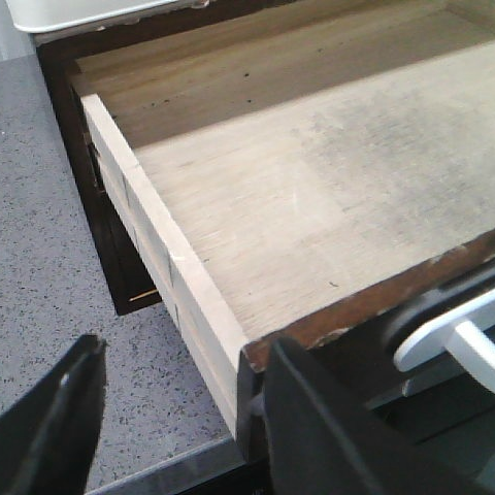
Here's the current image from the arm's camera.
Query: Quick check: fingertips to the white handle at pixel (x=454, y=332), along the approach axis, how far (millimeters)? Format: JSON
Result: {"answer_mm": 49}
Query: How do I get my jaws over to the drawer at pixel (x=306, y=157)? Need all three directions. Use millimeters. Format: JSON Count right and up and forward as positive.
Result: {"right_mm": 75, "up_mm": 5, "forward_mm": 199}
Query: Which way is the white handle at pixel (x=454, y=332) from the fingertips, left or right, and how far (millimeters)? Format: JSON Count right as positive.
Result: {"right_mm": 91}
